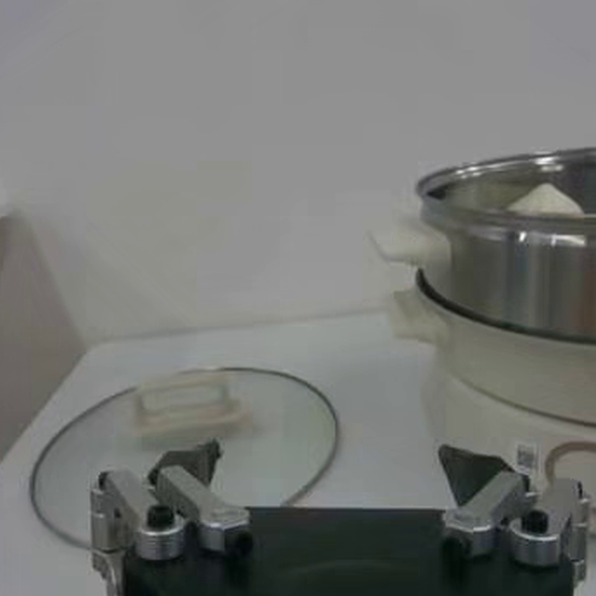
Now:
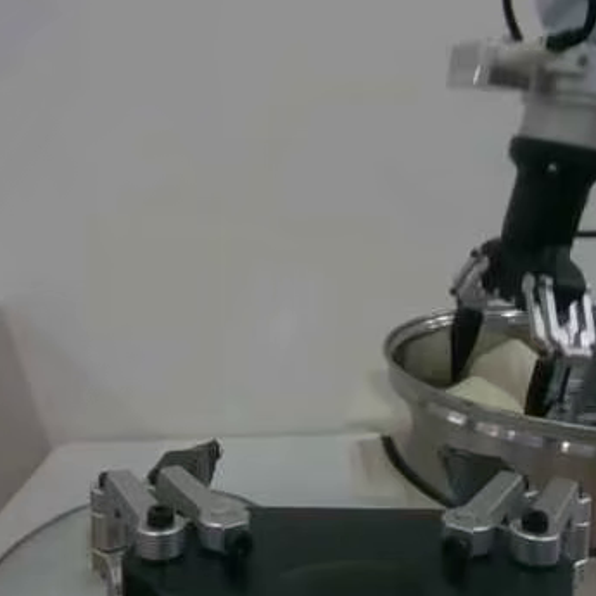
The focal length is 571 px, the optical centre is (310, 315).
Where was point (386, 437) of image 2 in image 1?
[422, 275]
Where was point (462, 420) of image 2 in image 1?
[503, 235]
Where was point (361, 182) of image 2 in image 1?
[375, 47]
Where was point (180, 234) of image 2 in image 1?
[192, 119]
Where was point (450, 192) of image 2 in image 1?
[467, 52]
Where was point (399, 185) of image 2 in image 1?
[414, 48]
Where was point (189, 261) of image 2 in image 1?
[203, 148]
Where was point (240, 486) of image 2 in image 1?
[274, 363]
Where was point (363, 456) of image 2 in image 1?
[398, 302]
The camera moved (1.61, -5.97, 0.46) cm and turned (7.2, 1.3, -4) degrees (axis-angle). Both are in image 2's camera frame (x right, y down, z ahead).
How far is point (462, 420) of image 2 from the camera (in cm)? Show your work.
In image 1: (503, 235)
Lens distortion: small
Without the rotation = (503, 235) rotated by (-7.2, -1.3, 4) degrees = (490, 320)
Disparity in y = 320 - 420 = -100 px
Pixels from centre = 320 - 315 = 5 px
Depth = (focal length × move down - pixels from centre × move ahead) / disparity = (571 × (-5.97) - 5 × 0.46) / (-100) = (-3408.87 - 2.3) / (-100) = -3411.17 / (-100) = 34.1 cm
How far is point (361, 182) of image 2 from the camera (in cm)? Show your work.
In image 1: (375, 47)
Lens distortion: small
Without the rotation = (375, 47) rotated by (-7.2, -1.3, 4) degrees = (374, 135)
Disparity in y = 135 - 182 = -47 px
Pixels from centre = 135 - 315 = -180 px
Depth = (focal length × move down - pixels from centre × move ahead) / disparity = (571 × (-5.97) - (-180) × 0.46) / (-47) = (-3408.87 - (-82.8)) / (-47) = -3326.07 / (-47) = 70.8 cm
